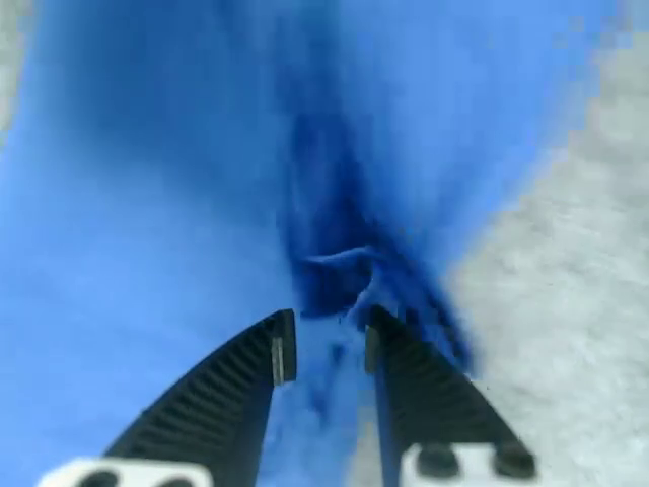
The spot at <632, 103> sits 0.107 metres from the camera.
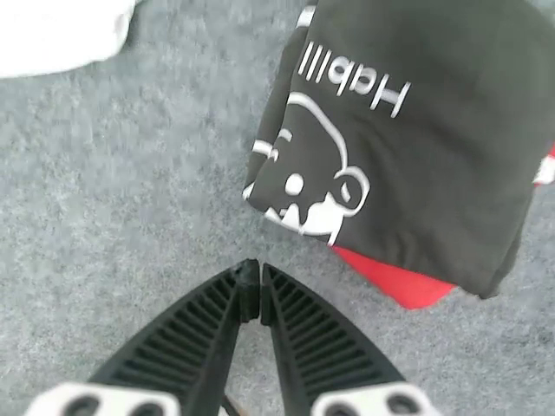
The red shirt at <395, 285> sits 0.257 metres from the camera.
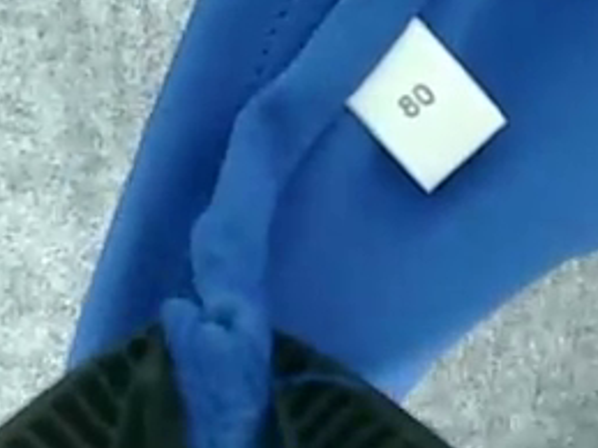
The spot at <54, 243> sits 0.205 metres from the camera.
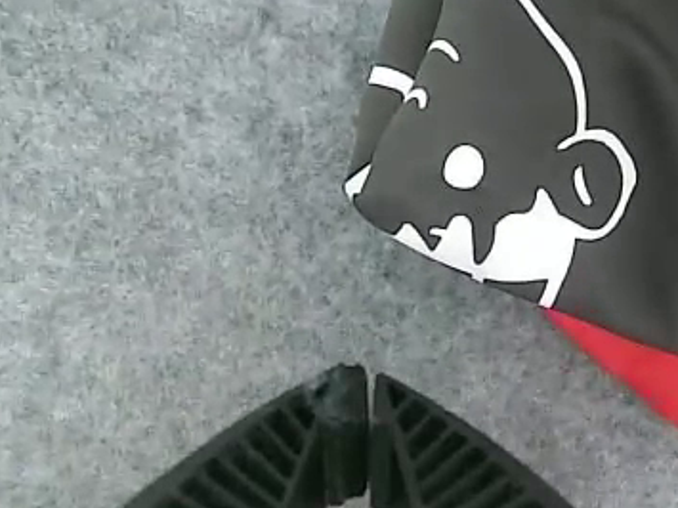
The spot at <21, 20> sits 0.248 metres from the camera.
